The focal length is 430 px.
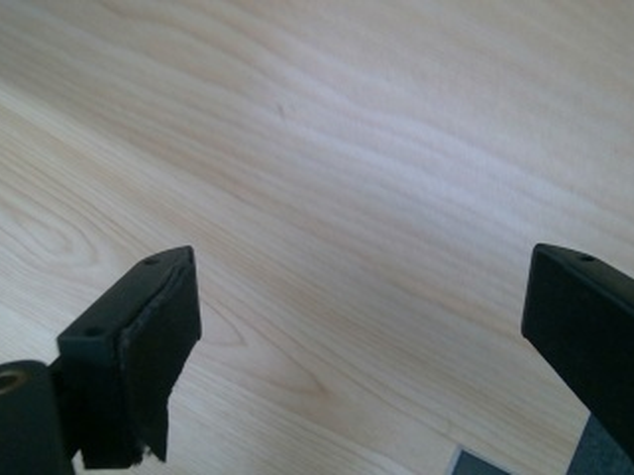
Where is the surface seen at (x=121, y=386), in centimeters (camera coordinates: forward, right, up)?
(6.6, -3.0, -2.3)

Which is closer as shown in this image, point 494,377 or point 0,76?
point 494,377

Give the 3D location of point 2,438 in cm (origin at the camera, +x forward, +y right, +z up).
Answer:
(5.3, -3.8, -2.5)

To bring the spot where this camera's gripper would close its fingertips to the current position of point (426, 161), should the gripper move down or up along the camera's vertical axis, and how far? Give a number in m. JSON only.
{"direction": "up", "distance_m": 0.042}

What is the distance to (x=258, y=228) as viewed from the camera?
196mm

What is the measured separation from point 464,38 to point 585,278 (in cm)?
17.0

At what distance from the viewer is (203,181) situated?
20.1cm

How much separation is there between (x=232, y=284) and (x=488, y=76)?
157 millimetres

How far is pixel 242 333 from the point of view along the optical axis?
187 mm

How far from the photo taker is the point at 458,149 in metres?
0.201

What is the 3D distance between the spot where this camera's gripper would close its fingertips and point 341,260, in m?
0.081

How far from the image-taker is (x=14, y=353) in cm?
18.8

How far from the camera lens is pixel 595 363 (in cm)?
8.0

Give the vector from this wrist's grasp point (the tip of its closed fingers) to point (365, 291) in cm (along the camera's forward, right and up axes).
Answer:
(7.8, 1.1, -1.8)

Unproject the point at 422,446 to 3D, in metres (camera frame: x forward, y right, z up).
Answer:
(0.177, 0.044, -0.087)

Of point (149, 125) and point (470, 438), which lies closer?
point (470, 438)

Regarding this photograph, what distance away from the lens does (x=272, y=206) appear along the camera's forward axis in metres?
0.198

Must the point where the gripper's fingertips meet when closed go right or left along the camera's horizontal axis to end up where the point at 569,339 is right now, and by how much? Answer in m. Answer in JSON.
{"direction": "right", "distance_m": 0.041}

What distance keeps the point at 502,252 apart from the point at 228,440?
0.471 ft

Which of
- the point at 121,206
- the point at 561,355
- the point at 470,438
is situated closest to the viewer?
the point at 561,355

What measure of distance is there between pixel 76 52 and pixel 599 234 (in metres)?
0.265

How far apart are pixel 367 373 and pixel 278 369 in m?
0.038

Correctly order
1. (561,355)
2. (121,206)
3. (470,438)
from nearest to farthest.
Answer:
(561,355) → (470,438) → (121,206)

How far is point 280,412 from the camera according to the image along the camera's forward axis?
0.594 ft

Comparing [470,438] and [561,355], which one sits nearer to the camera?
[561,355]

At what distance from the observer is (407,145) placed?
0.664ft
